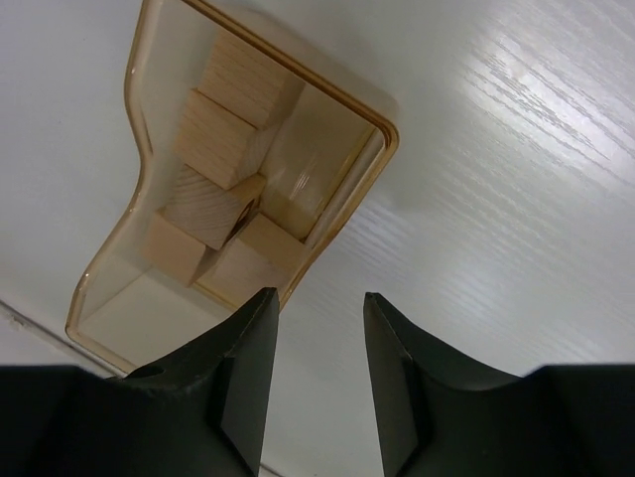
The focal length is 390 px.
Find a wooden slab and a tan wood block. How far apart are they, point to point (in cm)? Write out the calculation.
Wooden slab: at (221, 146), depth ≈ 15.4 cm
Tan wood block: at (243, 79), depth ≈ 14.2 cm
Gap in the image plane ≈ 2.4 cm
Depth gap = 15.4 - 14.2 = 1.2 cm
Total distance = √(gap in the image plane² + depth gap²) = √(2.4² + 1.2²) = 2.7 cm
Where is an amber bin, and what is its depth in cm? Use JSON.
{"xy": [169, 55], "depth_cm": 12.7}
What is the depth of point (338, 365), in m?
0.23
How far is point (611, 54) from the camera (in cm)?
13.7
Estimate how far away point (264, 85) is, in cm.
14.1
